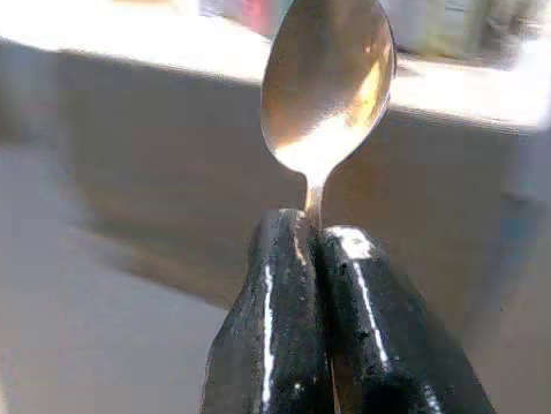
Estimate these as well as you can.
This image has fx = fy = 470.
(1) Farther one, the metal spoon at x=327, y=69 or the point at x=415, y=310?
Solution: metal spoon at x=327, y=69
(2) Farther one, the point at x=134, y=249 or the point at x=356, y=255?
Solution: point at x=134, y=249
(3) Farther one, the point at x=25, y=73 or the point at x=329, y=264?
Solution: point at x=25, y=73
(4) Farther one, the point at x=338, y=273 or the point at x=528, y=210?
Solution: point at x=528, y=210
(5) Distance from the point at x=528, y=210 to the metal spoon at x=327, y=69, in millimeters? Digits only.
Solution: 213
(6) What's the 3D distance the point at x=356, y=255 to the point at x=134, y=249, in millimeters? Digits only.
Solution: 384
